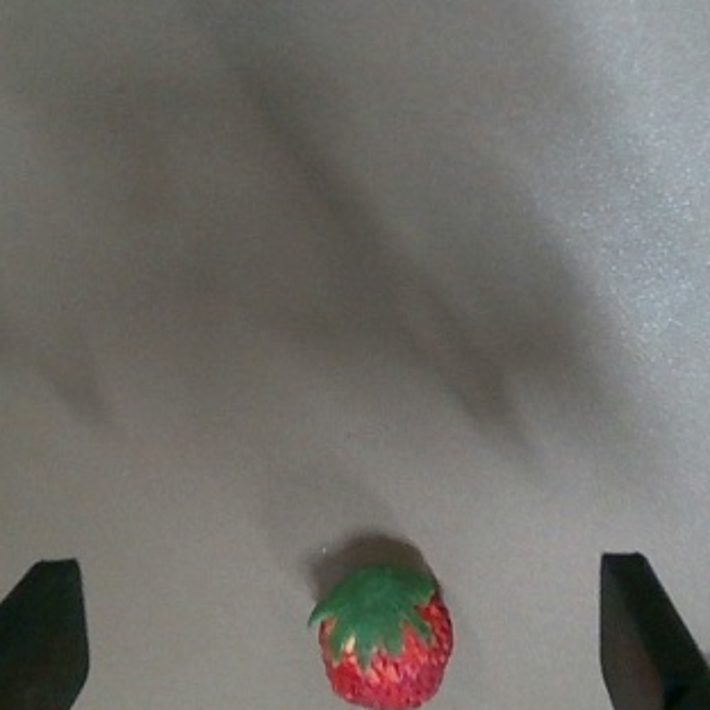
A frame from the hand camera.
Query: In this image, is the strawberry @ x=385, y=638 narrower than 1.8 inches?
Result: yes
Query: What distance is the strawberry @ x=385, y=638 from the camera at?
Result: around 185 millimeters
